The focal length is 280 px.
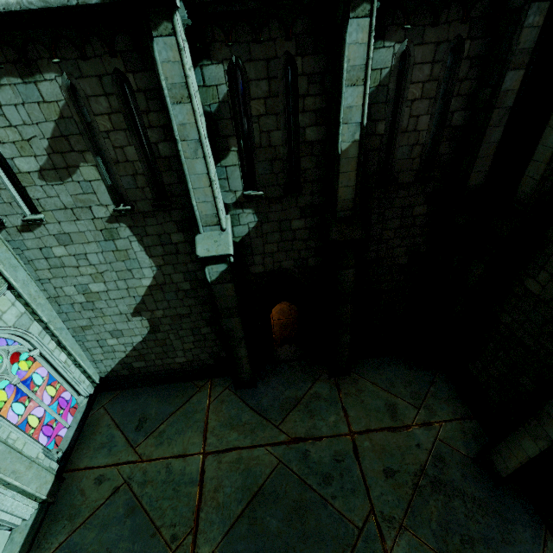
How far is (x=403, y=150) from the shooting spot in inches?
250

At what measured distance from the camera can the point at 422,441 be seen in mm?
7688

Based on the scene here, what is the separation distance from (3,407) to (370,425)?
31.9 feet

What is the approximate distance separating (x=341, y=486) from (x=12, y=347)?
9.16m

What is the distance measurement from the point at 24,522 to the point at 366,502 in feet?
27.8

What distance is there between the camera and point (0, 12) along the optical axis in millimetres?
4289

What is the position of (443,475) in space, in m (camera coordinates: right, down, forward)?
(4.26, 5.08, 7.05)

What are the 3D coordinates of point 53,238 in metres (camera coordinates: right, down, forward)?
(-5.53, -0.93, 6.84)

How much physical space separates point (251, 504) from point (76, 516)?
4427 mm

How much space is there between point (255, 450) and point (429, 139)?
9158 millimetres

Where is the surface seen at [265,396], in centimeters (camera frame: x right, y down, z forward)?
(-36, 394, 911)

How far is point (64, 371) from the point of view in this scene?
8516 mm

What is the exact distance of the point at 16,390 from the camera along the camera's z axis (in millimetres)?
7352

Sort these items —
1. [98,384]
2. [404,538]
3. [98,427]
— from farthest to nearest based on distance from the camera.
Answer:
[98,384], [98,427], [404,538]

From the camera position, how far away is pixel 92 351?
8.97m

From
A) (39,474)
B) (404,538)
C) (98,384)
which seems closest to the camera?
(404,538)

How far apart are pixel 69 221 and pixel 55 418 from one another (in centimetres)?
596

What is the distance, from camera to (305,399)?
29.2 ft

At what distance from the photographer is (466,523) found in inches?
249

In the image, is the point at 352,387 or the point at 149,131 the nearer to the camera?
the point at 149,131

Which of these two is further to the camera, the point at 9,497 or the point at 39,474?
the point at 39,474

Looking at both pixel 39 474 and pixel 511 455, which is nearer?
pixel 511 455

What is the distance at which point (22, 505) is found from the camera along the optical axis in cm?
673
